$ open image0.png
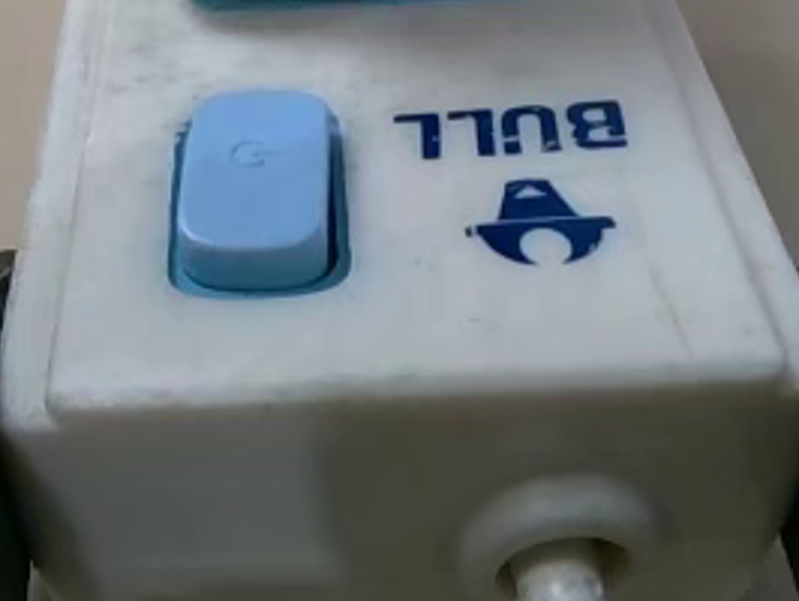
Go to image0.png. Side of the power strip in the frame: right.
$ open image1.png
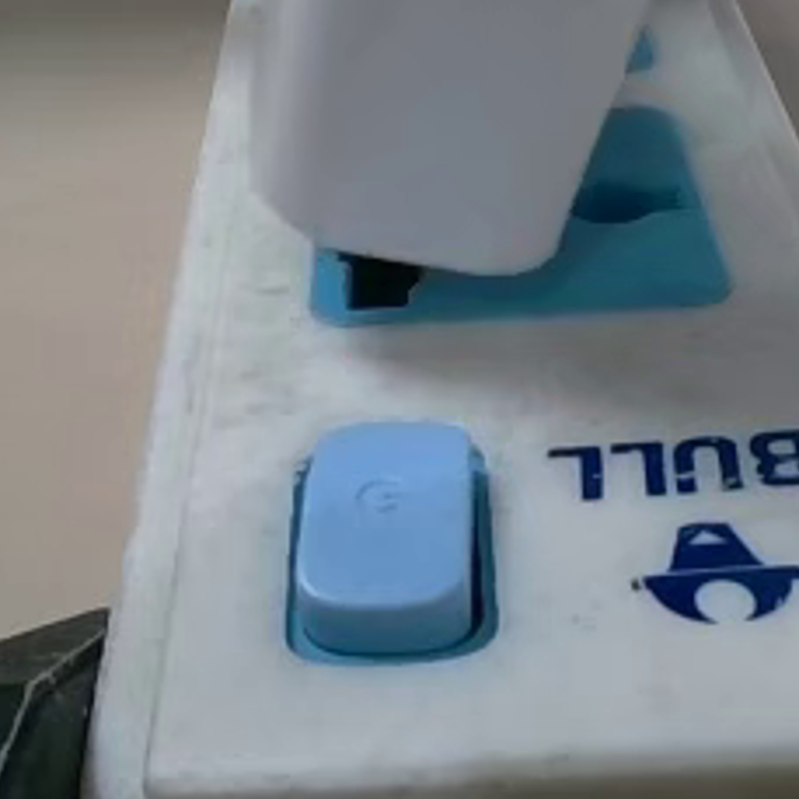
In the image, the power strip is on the right.
